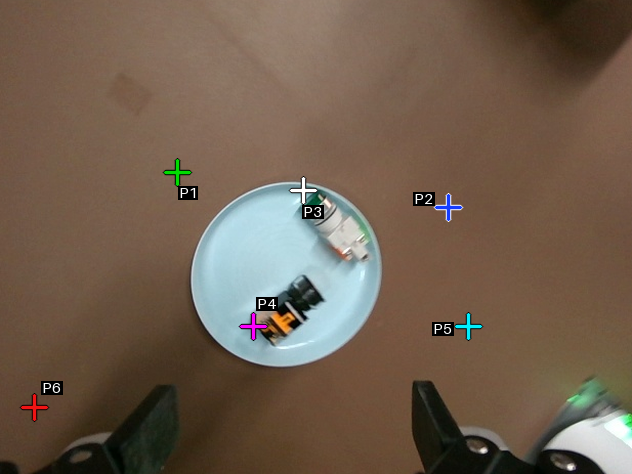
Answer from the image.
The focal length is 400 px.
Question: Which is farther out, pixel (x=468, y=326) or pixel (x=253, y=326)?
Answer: pixel (x=468, y=326)

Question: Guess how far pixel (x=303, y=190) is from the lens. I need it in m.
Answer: 0.380 m

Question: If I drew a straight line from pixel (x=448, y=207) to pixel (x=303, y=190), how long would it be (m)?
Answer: 0.164 m

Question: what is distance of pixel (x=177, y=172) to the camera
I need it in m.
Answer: 0.358 m

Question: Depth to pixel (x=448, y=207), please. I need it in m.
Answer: 0.430 m

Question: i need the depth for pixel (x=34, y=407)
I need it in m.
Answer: 0.364 m

